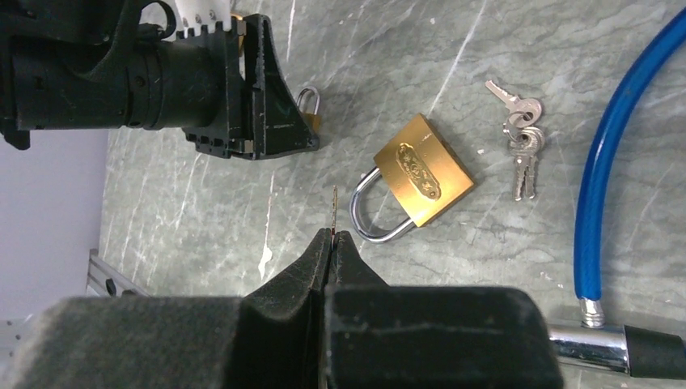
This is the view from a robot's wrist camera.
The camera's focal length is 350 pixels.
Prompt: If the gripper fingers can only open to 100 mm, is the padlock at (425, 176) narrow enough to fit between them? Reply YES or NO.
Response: YES.

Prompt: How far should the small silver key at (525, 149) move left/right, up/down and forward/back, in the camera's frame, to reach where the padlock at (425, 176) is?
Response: Left by 58 mm / down by 16 mm / forward by 25 mm.

